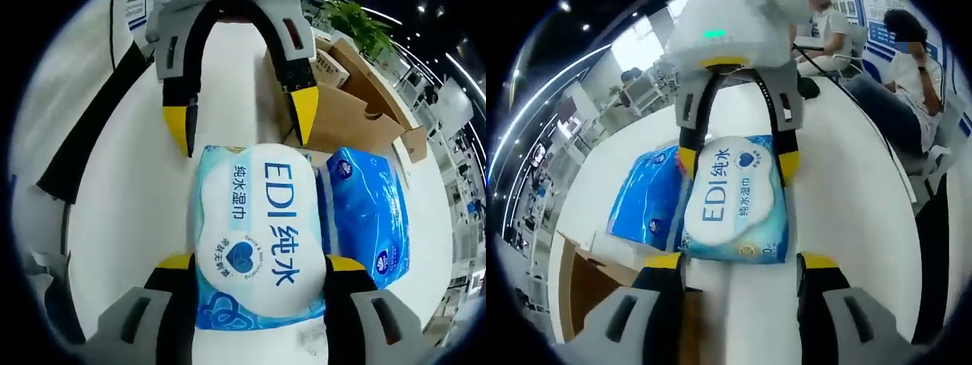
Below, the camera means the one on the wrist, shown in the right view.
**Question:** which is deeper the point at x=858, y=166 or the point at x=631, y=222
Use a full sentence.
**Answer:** As for the point at x=858, y=166 and the point at x=631, y=222, the farther away is the point at x=858, y=166.

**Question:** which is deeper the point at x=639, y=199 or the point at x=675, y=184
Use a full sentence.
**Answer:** As for the point at x=639, y=199 and the point at x=675, y=184, the farther away is the point at x=675, y=184.

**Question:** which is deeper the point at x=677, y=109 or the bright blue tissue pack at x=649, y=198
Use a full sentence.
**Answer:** As for the point at x=677, y=109 and the bright blue tissue pack at x=649, y=198, the farther away is the bright blue tissue pack at x=649, y=198.

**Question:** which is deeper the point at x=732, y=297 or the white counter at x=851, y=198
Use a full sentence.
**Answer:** As for the point at x=732, y=297 and the white counter at x=851, y=198, the farther away is the white counter at x=851, y=198.

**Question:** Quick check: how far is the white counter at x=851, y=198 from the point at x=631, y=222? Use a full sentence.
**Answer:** The distance of the white counter at x=851, y=198 from the point at x=631, y=222 is about 247 millimeters.

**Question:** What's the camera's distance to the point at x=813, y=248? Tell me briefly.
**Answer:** The depth of the point at x=813, y=248 is 140 millimeters.

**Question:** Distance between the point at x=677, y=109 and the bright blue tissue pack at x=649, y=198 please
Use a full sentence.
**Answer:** The real-world distance between the point at x=677, y=109 and the bright blue tissue pack at x=649, y=198 is approximately 94 millimeters.

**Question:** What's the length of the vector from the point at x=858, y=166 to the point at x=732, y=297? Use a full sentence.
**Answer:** The estimated distance from the point at x=732, y=297 to the point at x=858, y=166 is 222 millimeters.

